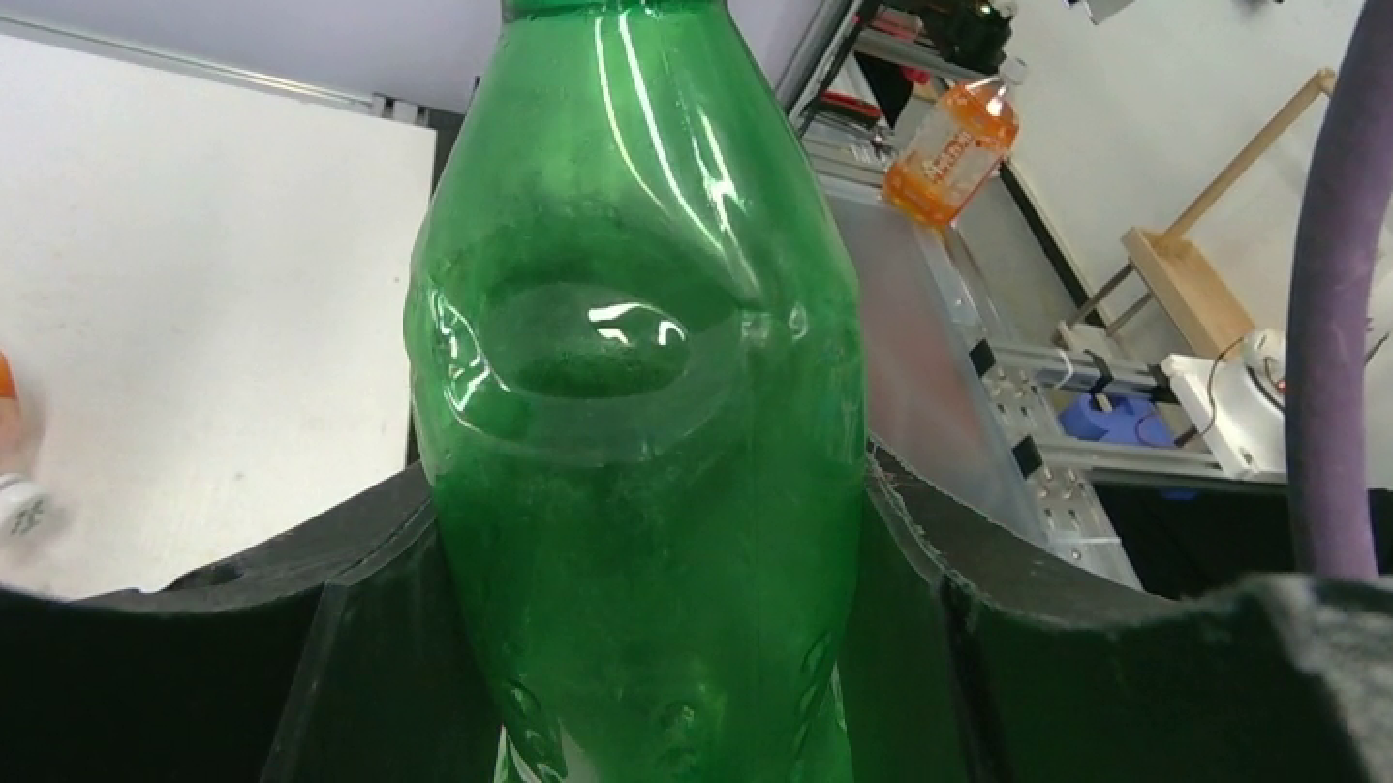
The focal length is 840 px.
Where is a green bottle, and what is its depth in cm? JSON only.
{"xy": [636, 332], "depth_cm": 8.3}
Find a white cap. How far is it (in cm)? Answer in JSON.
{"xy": [8, 506], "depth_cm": 39.6}
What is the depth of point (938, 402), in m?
0.806
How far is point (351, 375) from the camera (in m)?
0.571
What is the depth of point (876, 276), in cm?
90.0
